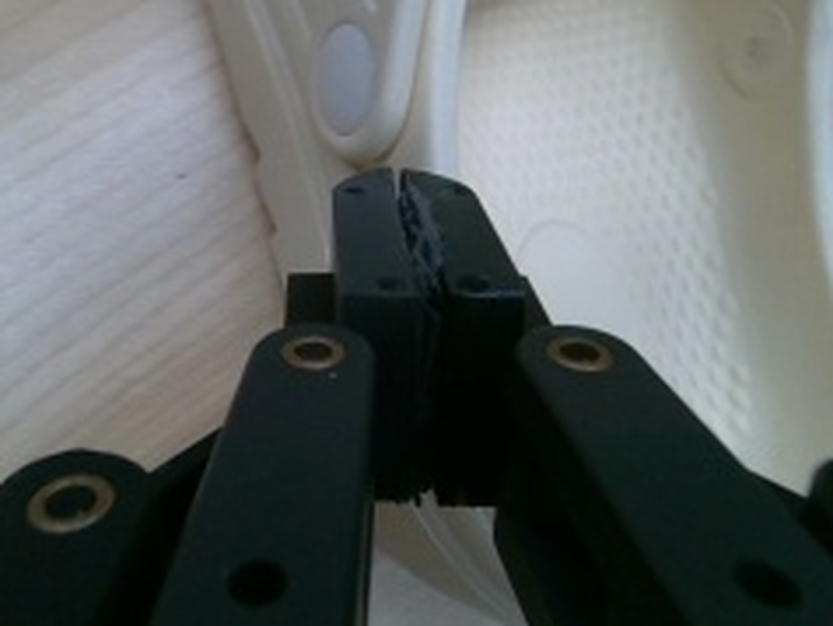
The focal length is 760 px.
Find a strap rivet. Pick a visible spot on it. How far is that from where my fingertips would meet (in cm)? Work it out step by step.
Where the fingertips would meet: at (390, 237), depth: about 11.2 cm
Strap rivet: at (344, 78), depth: about 11.5 cm
Forward = object depth - fingertip depth = 11.5 - 11.2 = 0.3 cm
Right of the fingertips: about -0.6 cm
Down from the fingertips: about -2.4 cm
Distance = sqrt(forward^2 + right^2 + down^2) = sqrt(0.3^2 + (-0.6)^2 + (-2.4)^2) = 2.5 cm
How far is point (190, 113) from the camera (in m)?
0.160
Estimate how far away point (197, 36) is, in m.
0.164
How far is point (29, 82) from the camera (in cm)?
15.3
